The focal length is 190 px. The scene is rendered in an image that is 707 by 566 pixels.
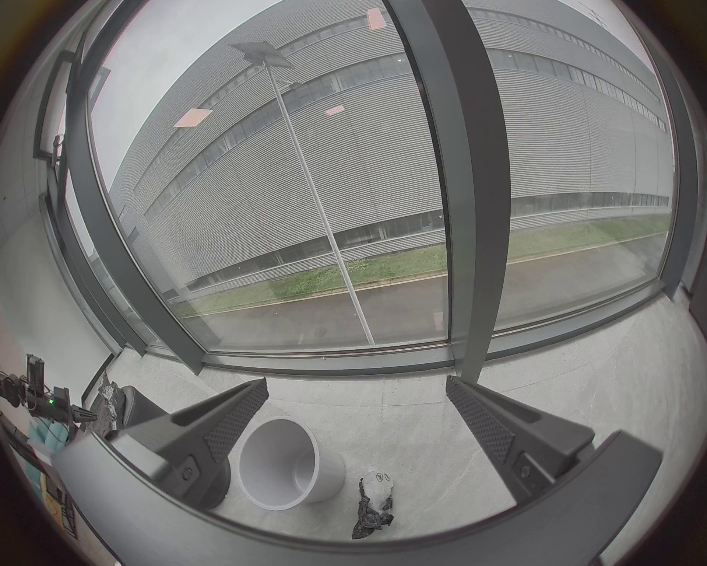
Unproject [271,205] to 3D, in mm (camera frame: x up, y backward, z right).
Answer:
(207, -467, -215)

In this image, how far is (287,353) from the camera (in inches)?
32.37

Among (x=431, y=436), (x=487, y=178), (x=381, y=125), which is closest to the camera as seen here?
(x=487, y=178)

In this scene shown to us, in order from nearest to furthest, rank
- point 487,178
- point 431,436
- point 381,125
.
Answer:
point 487,178 → point 381,125 → point 431,436

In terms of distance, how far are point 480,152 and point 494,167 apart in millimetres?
29

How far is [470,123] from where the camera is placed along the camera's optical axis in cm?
18.0

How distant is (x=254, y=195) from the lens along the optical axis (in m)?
0.456

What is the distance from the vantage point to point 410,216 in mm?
436

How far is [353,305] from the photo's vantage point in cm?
62.3

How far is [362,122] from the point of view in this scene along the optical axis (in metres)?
0.335

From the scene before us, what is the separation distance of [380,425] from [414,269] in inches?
19.48

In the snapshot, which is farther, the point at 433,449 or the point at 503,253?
the point at 433,449

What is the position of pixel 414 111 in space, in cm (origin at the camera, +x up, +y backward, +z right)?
(35.8, -30.4, 13.0)

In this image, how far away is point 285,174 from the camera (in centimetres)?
41.9

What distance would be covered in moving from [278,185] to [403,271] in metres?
0.405

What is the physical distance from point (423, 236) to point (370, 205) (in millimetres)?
153

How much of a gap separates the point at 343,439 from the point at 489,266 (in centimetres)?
63.5

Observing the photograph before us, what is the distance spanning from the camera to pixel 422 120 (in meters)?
0.311

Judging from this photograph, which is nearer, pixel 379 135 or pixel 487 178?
pixel 487 178

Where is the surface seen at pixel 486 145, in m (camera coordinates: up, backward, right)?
(0.186, -0.190, 0.182)

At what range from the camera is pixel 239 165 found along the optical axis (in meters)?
0.414

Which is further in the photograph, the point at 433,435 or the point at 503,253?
the point at 433,435

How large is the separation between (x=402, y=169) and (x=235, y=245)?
537 mm
